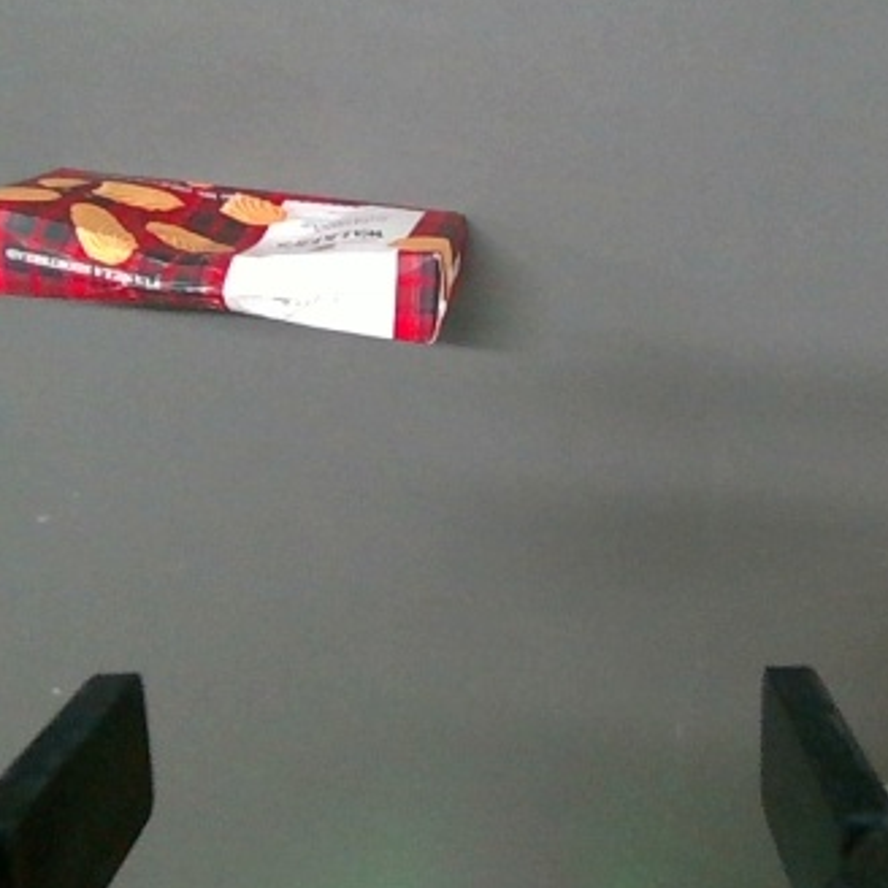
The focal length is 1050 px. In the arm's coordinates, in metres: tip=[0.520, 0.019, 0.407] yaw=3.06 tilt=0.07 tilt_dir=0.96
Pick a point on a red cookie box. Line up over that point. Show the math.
Red cookie box: at (217, 258)
Where the gripper would land: (523, 274)
Offset right in the image ≈ -0.128 m
Offset up in the image ≈ 0.025 m
Image right, in the arm's axes = (cos(yaw), sin(yaw)) = (cos(3.06), sin(3.06)) = (-0.997, 0.082)
Image up, in the arm's axes = (-sin(yaw), cos(yaw)) = (-0.082, -0.997)
Move = offset right × image right + offset up × image up = -0.128 × (-0.997, 0.082) + 0.025 × (-0.082, -0.997) = (0.126, -0.035) m
Target = tip + move = (0.520, 0.019) + (0.126, -0.035) = (0.646, -0.016) m
Distance to move = √(0.126² + (-0.035)²) = 0.131 m
Lined up before moving (within 0.02 m)? 0.131 ≥ 0.02, so no
